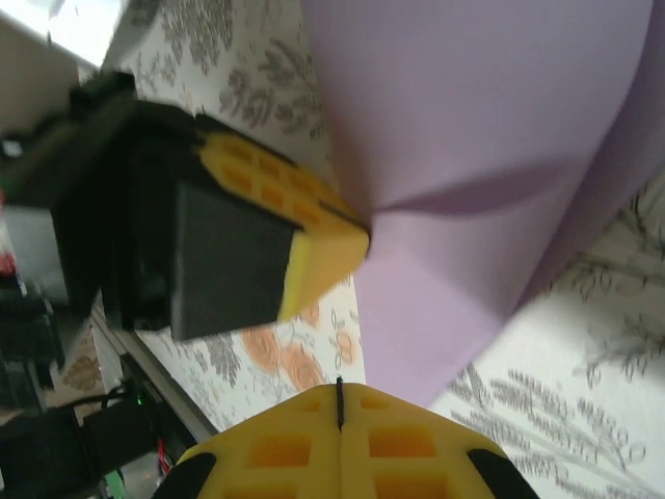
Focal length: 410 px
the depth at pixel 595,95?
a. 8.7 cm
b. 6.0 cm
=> a
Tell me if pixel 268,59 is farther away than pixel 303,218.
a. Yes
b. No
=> a
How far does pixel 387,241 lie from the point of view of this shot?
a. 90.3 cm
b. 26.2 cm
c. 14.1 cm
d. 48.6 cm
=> c
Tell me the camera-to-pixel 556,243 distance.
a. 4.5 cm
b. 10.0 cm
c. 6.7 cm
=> b
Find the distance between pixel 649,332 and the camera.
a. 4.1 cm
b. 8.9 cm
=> b
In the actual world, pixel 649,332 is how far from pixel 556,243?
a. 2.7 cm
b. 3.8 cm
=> a
